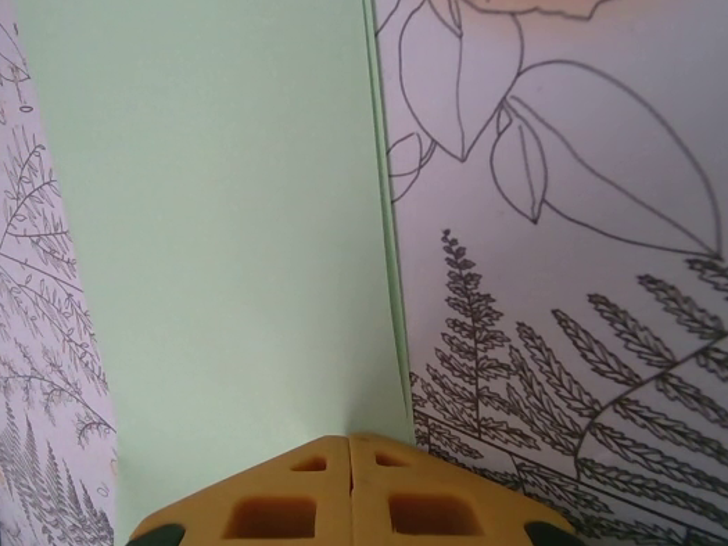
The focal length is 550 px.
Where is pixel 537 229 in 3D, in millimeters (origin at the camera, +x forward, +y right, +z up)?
(61, 19, 5)

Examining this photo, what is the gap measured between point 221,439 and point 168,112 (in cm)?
7.1

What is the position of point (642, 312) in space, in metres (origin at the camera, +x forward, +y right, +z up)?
(0.057, 0.029, -0.004)

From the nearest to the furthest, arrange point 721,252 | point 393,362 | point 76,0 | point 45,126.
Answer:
point 721,252 < point 393,362 < point 76,0 < point 45,126

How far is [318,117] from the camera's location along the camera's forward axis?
0.075 metres

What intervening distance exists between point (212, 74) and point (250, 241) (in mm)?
28

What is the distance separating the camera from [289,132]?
3.10 inches

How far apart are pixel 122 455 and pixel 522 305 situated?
0.145 meters

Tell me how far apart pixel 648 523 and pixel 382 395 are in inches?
1.50

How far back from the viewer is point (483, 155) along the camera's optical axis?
62 millimetres

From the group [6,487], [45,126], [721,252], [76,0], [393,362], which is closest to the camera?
[721,252]

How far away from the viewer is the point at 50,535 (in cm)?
26.3

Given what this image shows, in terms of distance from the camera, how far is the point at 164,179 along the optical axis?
10.3cm

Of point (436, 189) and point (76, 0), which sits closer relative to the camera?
point (436, 189)

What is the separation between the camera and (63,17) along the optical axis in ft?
0.353

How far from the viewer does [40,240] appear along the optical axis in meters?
0.153

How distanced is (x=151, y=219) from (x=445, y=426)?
0.235 ft

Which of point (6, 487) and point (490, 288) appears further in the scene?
point (6, 487)

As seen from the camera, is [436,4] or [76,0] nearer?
[436,4]

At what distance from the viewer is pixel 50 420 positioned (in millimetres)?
202

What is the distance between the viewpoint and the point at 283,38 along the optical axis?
0.242 ft

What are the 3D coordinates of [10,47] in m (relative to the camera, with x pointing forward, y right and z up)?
(0.127, -0.085, 0.054)

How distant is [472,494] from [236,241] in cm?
5.5
